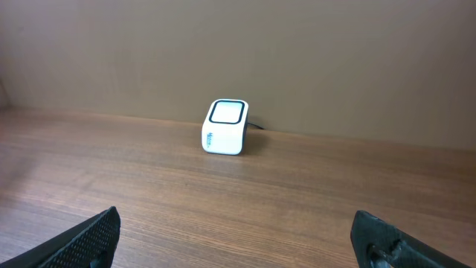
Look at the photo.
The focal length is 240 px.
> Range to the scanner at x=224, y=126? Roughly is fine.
51 centimeters
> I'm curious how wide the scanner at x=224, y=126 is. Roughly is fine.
9 centimeters
